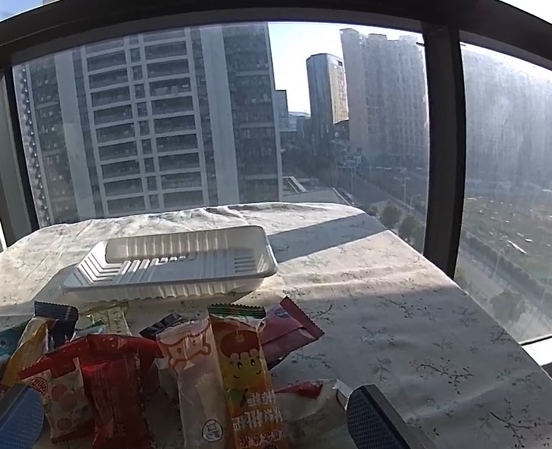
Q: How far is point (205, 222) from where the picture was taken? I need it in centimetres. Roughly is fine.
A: 76 cm
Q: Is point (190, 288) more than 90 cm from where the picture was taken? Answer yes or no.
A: no
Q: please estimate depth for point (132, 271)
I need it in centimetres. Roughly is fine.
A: 52 cm
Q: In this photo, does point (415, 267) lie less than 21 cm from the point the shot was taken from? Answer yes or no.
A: no
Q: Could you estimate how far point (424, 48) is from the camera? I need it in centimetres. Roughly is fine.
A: 86 cm
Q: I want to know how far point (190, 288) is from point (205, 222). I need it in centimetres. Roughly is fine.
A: 34 cm
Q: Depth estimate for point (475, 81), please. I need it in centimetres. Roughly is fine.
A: 89 cm
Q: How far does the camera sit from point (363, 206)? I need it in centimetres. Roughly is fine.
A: 97 cm
